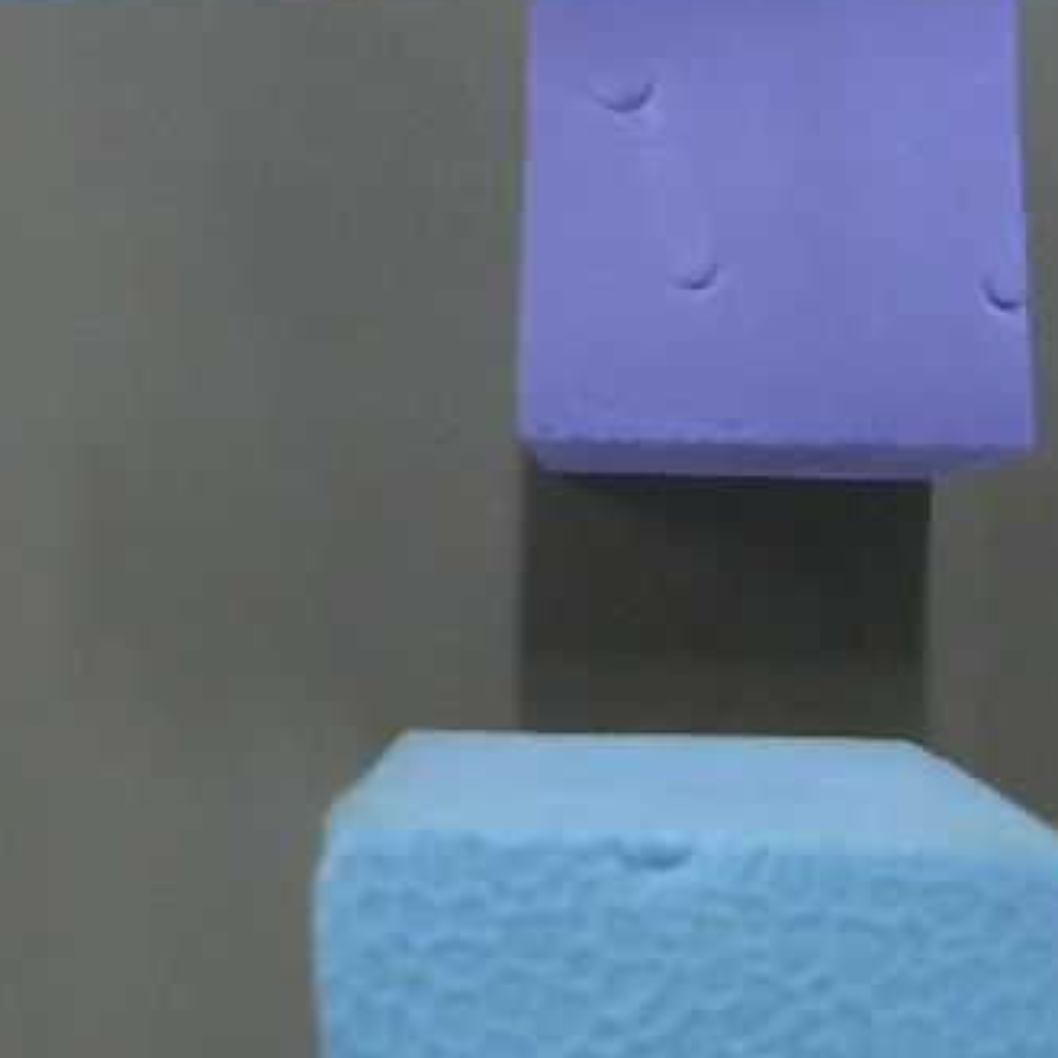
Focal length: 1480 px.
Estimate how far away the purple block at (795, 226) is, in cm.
16.6
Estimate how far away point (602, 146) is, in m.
0.167
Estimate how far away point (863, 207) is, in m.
0.166
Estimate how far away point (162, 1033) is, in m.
0.203
